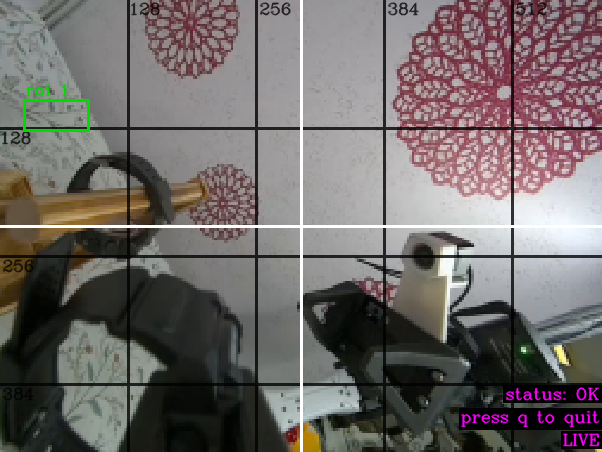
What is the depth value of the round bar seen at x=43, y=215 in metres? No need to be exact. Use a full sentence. The round bar seen at x=43, y=215 lies at roughly 0.12m from the camera.
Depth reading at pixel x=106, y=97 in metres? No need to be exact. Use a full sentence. Relative to the camera, pixel x=106, y=97 sits at a depth of 0.68m.
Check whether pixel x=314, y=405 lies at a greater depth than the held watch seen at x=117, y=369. Yes
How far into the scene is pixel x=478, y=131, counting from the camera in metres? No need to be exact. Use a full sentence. The camera is separated from pixel x=478, y=131 by 0.75m.
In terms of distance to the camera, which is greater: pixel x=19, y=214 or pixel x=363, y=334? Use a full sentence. Looking at pixel x=19, y=214 and pixel x=363, y=334, the one further back is pixel x=363, y=334.
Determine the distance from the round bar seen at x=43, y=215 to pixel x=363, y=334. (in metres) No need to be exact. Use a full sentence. Measured point to point, the round bar seen at x=43, y=215 and pixel x=363, y=334 are 0.31m apart.
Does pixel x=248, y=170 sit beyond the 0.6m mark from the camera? Yes
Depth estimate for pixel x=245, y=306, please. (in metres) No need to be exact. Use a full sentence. From the lens, pixel x=245, y=306 is about 0.84m away.
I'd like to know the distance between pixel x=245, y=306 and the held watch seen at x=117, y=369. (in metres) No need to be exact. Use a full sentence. Pixel x=245, y=306 and the held watch seen at x=117, y=369 are 0.42m apart.
